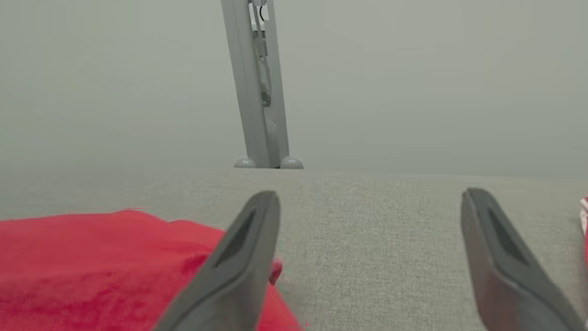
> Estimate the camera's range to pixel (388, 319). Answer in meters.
0.256
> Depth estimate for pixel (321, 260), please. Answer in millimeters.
311
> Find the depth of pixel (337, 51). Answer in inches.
26.6
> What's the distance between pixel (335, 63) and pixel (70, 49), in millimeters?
423
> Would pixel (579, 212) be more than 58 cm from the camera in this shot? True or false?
false
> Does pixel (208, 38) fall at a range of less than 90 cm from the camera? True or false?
true
